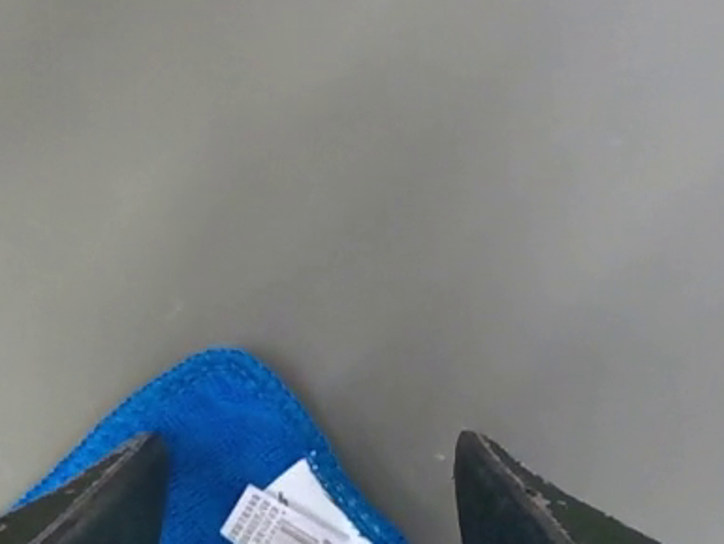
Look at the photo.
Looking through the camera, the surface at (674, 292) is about 16 cm away.
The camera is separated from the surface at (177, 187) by 15 cm.
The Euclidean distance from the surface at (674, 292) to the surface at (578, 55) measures 5 cm.
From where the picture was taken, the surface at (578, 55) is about 16 cm away.
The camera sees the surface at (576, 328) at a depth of 16 cm.
